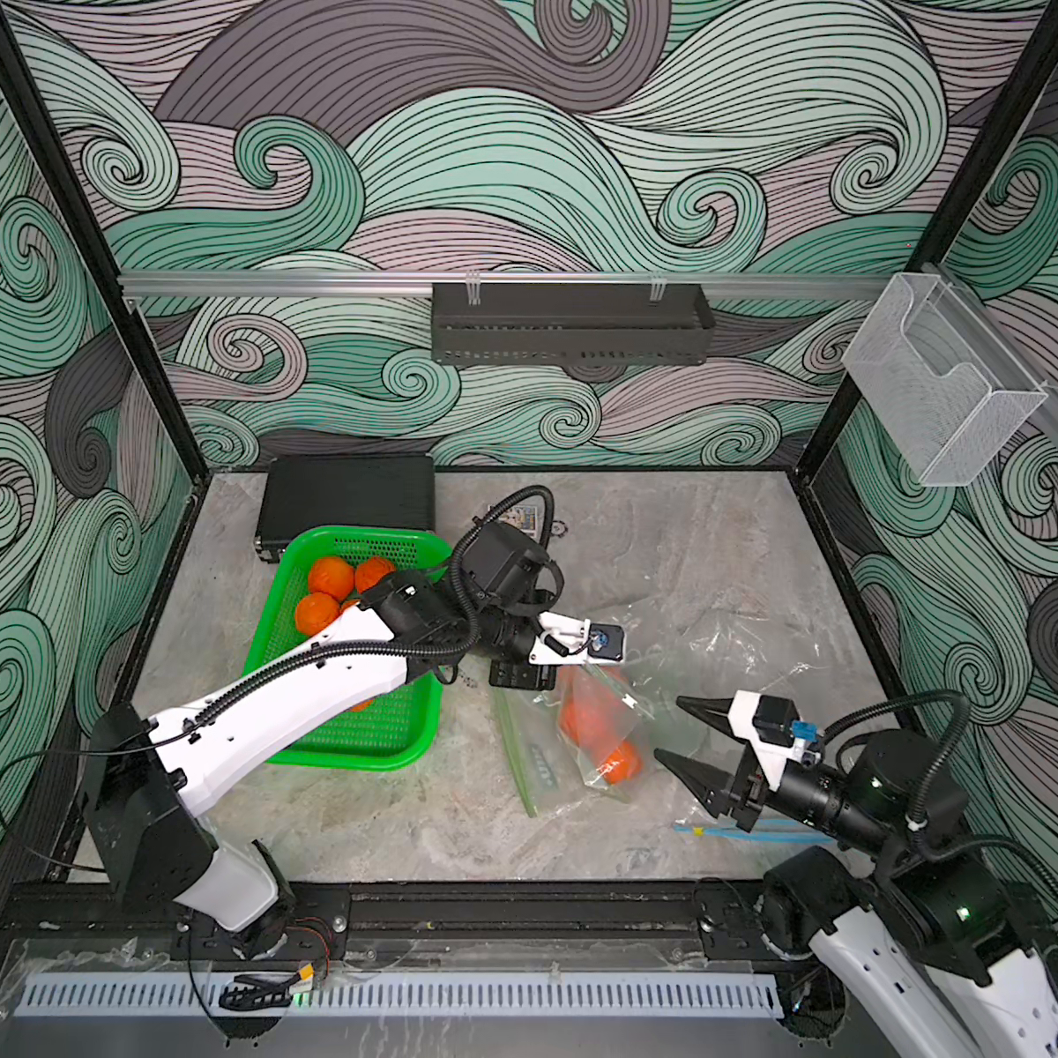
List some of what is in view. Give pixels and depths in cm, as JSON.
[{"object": "orange fruit taken out", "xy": [333, 578], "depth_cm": 97.9}, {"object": "black hard case", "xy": [299, 495], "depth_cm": 112.2}, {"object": "white slotted cable duct", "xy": [46, 999], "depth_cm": 70.4}, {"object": "black base rail", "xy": [574, 920], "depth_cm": 76.1}]
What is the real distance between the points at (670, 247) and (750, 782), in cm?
74.1
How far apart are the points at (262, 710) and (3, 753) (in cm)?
53.6
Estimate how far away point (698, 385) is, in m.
1.137
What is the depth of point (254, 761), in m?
0.453
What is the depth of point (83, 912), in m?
0.756
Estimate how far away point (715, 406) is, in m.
1.173
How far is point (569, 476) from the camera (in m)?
1.230
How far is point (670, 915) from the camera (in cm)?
77.3
